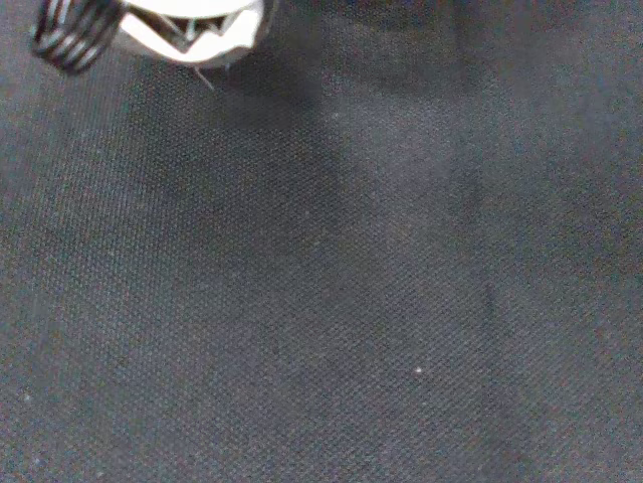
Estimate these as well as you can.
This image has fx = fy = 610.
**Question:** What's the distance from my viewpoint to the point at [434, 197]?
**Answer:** 123 mm.

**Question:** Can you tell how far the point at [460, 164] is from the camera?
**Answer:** 127 mm.

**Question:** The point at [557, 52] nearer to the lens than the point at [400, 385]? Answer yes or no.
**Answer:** No.

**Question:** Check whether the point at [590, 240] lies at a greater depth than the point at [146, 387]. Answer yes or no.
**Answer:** Yes.

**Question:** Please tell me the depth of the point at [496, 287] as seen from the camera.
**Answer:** 118 mm.

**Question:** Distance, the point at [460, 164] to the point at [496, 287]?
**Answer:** 27 mm.

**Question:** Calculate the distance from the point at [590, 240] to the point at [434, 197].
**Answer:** 33 mm.

